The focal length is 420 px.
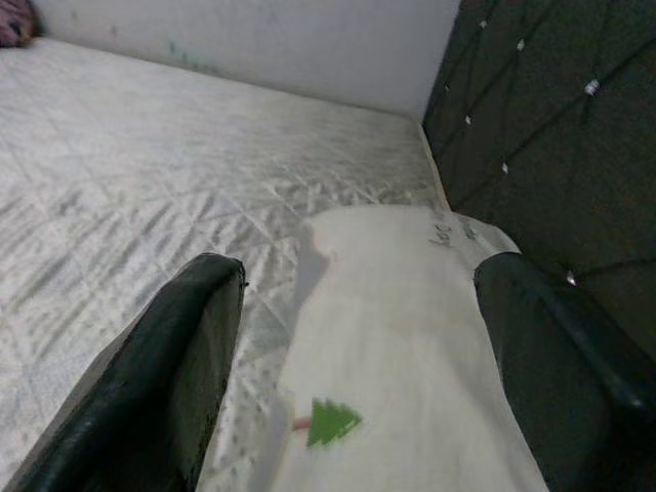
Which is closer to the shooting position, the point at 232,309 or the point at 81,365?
the point at 232,309

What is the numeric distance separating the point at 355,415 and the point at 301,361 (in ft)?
0.282

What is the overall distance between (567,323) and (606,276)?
1.474 ft

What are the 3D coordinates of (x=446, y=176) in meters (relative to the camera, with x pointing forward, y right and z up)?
(0.998, 0.284, 0.159)

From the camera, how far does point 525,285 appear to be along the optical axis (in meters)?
0.082

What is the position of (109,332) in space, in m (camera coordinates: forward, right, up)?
(0.523, -0.276, -0.112)

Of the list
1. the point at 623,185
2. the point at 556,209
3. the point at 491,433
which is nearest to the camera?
the point at 491,433

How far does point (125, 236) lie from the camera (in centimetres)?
66.9

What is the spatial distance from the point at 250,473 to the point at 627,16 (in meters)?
0.673

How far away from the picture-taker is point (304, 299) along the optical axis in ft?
1.608

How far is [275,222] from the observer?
774 mm

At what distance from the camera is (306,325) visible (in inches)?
17.62

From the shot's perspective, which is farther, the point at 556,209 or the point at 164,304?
the point at 556,209

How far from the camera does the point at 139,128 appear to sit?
3.167 ft

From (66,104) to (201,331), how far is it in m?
1.160

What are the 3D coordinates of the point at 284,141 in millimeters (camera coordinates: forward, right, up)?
(1054, -111, 257)

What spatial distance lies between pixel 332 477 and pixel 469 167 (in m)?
0.713

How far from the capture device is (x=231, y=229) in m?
0.733

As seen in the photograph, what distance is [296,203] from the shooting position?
838mm

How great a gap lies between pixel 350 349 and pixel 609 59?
0.471 m

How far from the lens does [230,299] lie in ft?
0.304

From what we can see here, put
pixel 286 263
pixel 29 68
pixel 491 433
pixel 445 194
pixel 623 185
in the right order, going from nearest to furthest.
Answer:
pixel 491 433, pixel 623 185, pixel 286 263, pixel 445 194, pixel 29 68
